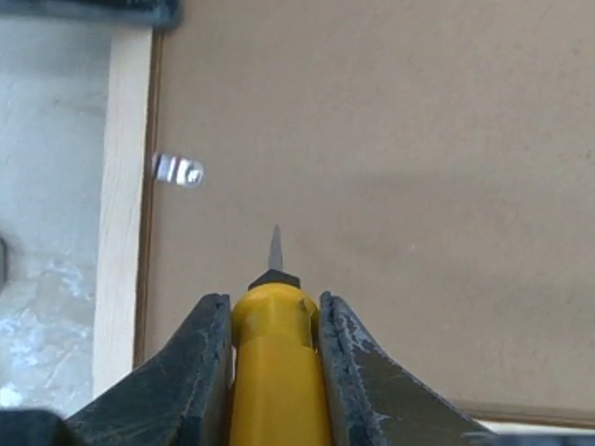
Input: Let me know the depth of the point at (351, 246). No need to be exact.
Output: ~0.25 m.
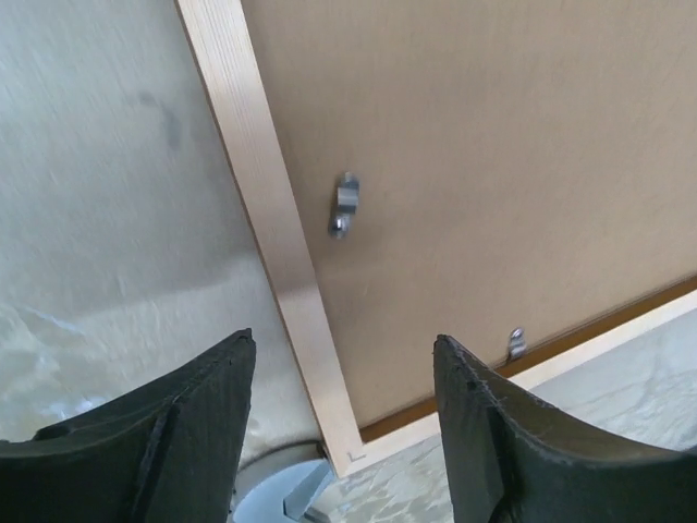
Input: Let me know the depth of the point at (45, 323). No need to be exact.
Output: ~0.15 m.
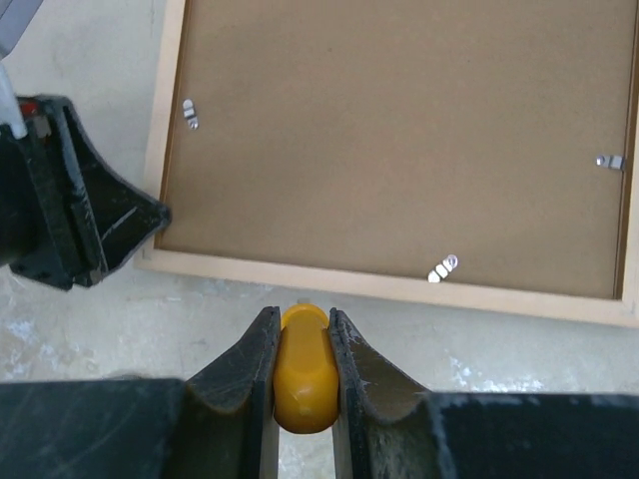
Input: Let me know the depth of the point at (256, 401). No need to be exact.
Output: ~0.07 m.
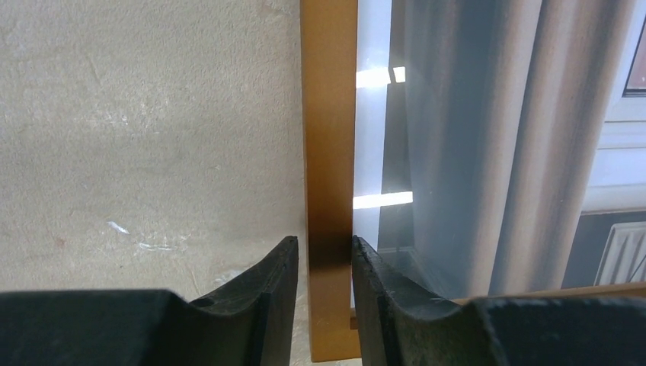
Input: Let me know the depth of the point at (436, 279). No need to be exact.
Output: ~0.17 m.
